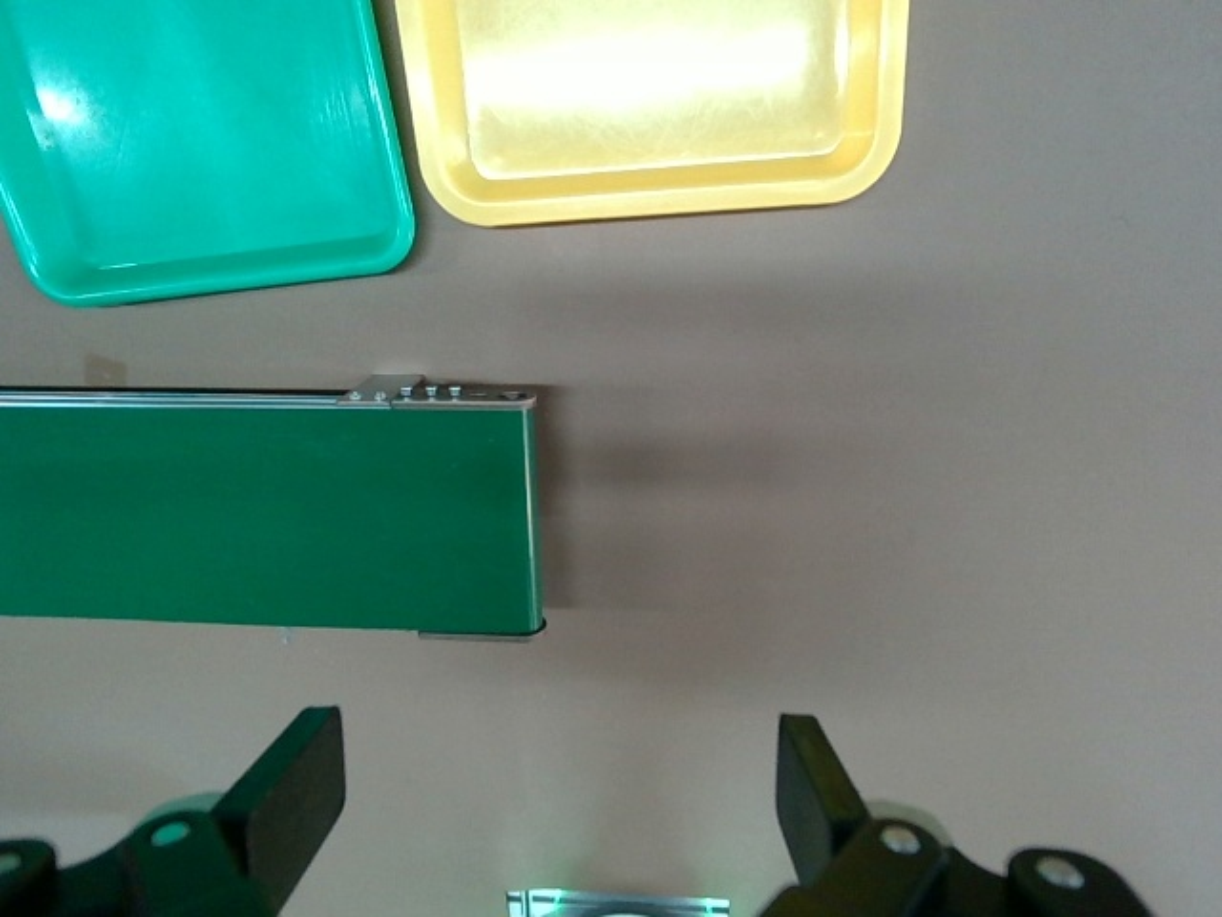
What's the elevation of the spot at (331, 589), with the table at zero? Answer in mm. Approx. 72 millimetres.
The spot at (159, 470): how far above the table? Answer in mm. Approx. 72 millimetres.
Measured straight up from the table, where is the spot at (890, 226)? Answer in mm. Approx. 0 millimetres.
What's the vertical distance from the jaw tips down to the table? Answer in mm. Approx. 337 millimetres.
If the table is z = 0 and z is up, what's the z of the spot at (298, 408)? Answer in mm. Approx. 68 millimetres.
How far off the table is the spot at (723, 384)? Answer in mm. Approx. 0 millimetres.
